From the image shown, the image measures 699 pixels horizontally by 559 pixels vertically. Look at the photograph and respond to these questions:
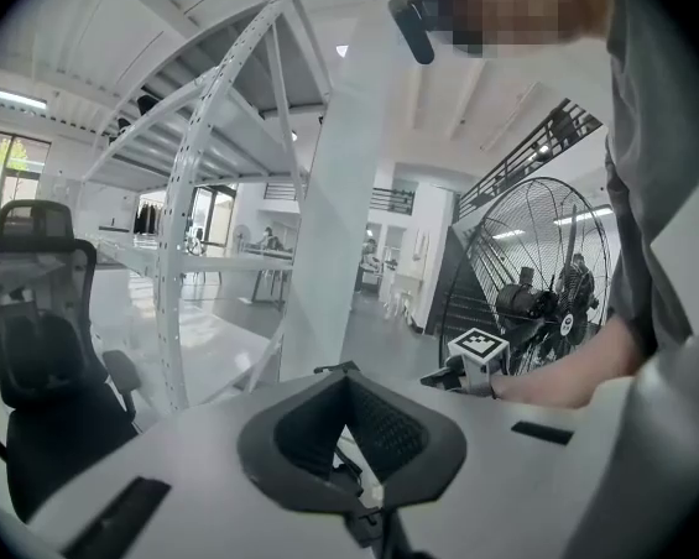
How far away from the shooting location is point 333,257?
2.253 ft

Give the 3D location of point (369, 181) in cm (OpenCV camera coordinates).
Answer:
(7.5, -36.3, 63.7)

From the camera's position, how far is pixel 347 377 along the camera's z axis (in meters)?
0.098

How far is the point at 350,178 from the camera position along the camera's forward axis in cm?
63.6

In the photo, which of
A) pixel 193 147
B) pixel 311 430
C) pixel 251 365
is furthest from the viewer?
pixel 251 365

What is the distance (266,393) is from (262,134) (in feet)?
2.485

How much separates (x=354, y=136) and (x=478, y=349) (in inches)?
30.15

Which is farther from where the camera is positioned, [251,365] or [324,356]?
[324,356]

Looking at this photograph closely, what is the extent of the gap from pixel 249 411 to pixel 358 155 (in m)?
0.768

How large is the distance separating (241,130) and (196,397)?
34.30 inches

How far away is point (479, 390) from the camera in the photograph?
191 mm

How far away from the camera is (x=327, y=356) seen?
760mm

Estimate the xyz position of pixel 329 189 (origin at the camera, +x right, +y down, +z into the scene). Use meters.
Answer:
(-0.072, -0.333, 0.645)

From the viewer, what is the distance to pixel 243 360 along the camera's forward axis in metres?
0.618

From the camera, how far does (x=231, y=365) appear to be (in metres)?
0.567

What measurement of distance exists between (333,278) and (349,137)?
0.552 meters

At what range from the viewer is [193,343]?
0.592m

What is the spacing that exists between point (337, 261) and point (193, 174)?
1.691ft

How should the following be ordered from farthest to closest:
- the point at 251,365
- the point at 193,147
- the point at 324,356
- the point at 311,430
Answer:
1. the point at 324,356
2. the point at 251,365
3. the point at 193,147
4. the point at 311,430

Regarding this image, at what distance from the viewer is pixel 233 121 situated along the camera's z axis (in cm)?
43.0

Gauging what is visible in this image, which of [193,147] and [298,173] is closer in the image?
[193,147]

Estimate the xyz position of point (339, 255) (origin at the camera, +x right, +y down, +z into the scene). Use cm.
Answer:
(-3.7, -9.0, 68.5)

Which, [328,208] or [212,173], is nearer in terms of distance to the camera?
[328,208]
